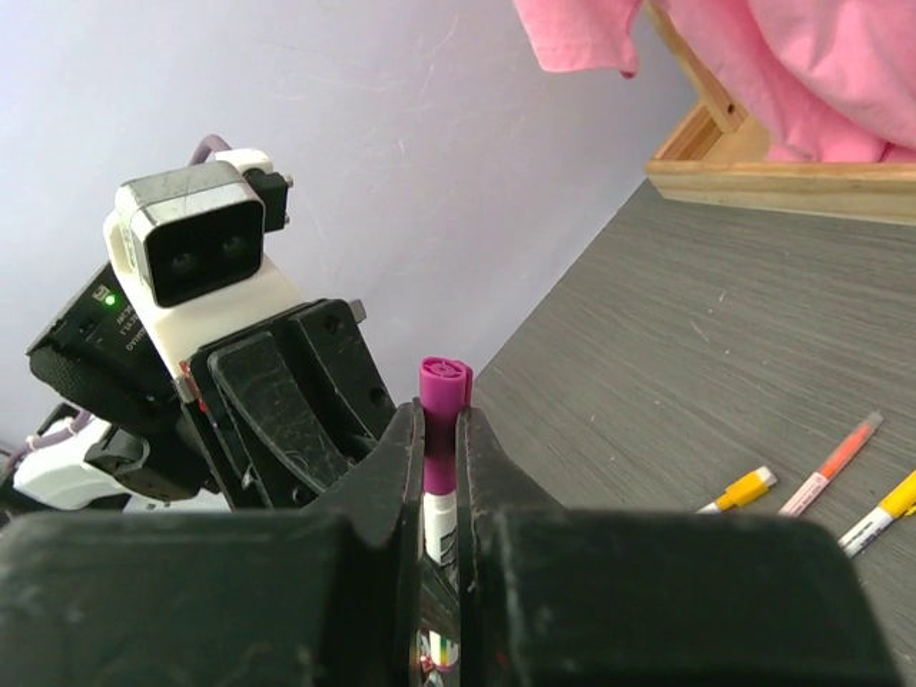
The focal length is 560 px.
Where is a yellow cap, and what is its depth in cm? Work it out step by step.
Position in the image: (754, 483)
Opposite edges: (719, 506), (771, 474)
Size in the image = sqrt((771 - 719)^2 + (506 - 474)^2) = 61 px
True size: about 4.2 cm
Distance from the camera = focal length * true size / size in the image = 560 * 4.2 / 61 = 38.6 cm
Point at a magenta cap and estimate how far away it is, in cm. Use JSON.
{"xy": [447, 379], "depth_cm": 13.4}
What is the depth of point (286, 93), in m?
0.63
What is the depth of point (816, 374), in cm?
41.3
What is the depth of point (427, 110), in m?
0.68
